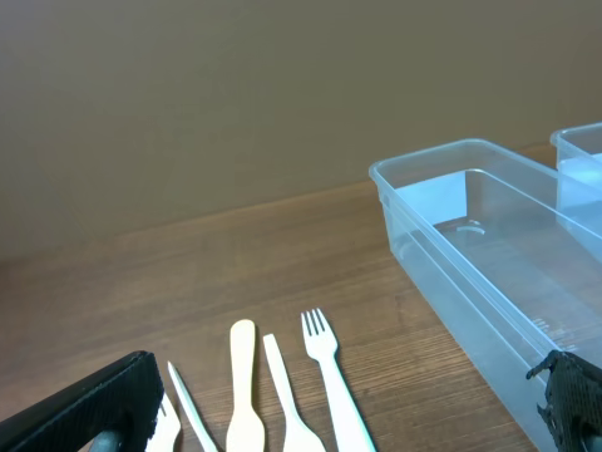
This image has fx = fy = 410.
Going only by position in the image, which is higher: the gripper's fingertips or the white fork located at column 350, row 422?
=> The gripper's fingertips
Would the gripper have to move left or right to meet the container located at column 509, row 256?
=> Right
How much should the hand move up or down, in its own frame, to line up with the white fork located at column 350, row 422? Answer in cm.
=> 17.2 cm down
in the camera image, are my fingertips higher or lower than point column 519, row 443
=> Higher
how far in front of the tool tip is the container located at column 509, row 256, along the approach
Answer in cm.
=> Around 28.8 cm
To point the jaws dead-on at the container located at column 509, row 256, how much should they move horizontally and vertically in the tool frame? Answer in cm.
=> 15.7 cm to the right / 13.7 cm down
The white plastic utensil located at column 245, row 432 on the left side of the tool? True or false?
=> True
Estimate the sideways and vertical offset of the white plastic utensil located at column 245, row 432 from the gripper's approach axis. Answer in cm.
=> 7.7 cm to the left / 18.3 cm down
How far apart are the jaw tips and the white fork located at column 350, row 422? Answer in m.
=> Around 0.210 m
